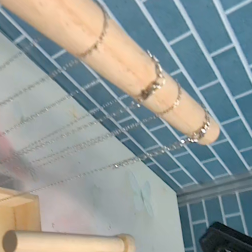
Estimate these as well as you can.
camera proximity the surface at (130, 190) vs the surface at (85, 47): the surface at (85, 47)
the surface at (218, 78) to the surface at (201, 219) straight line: 0.406 metres
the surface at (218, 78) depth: 0.659 metres
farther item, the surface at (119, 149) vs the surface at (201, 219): the surface at (201, 219)
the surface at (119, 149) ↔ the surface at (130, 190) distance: 0.082 metres
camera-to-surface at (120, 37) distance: 0.136 metres
